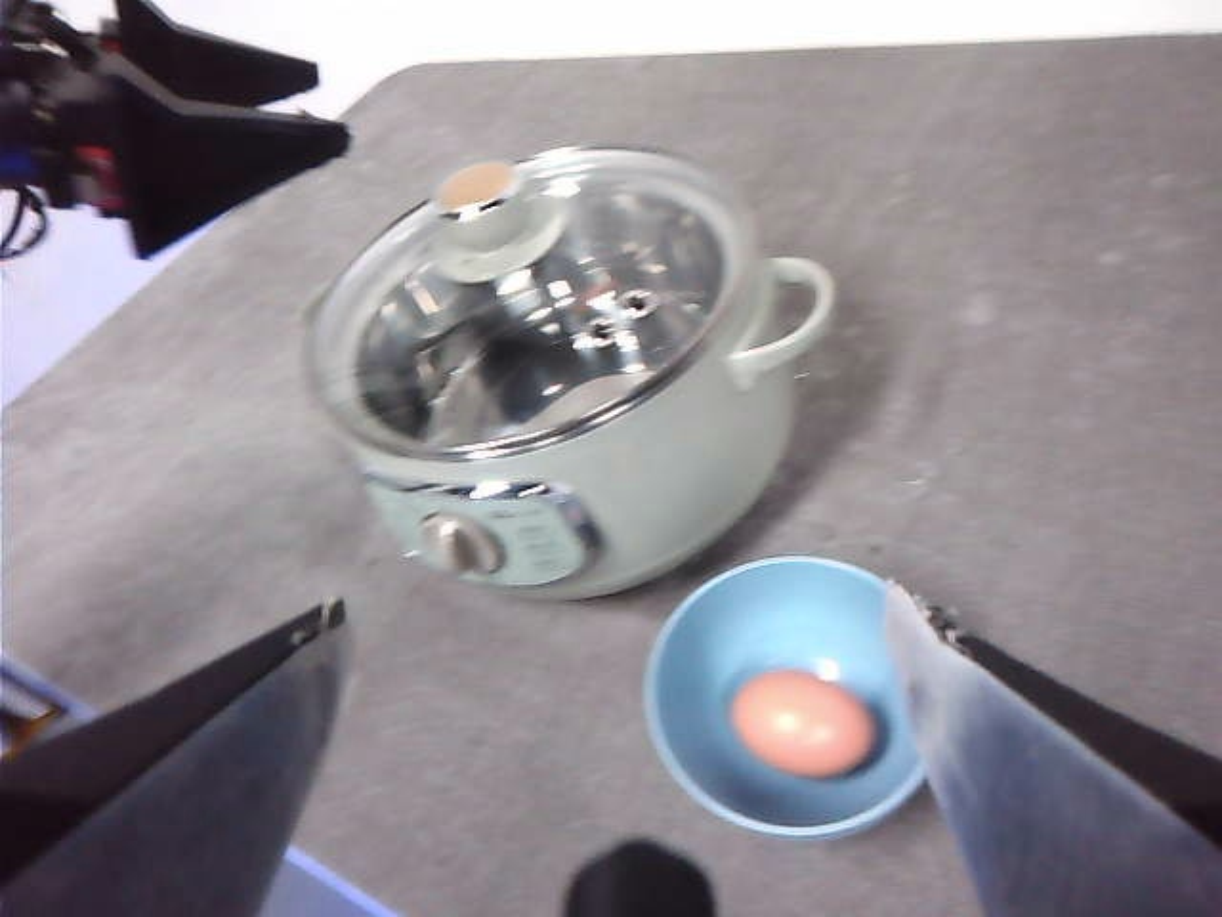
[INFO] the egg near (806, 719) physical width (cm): 4.0
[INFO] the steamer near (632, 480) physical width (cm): 23.8
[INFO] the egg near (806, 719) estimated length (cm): 5.8
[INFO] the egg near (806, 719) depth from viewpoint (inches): 13.9
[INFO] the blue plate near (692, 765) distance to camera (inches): 13.8
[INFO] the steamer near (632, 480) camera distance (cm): 38.7
